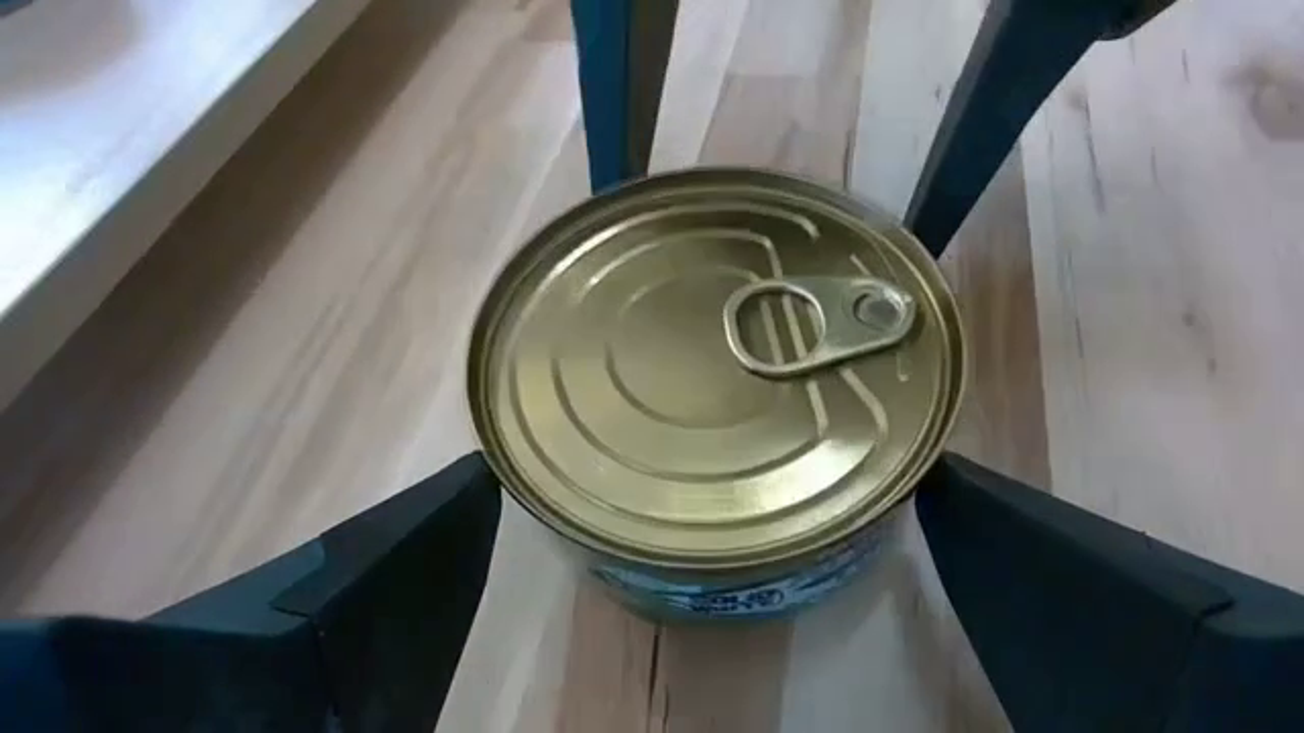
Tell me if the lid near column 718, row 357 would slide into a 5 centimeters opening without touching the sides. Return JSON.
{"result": false}
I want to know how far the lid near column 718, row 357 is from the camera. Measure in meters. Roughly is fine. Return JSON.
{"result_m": 0.10}
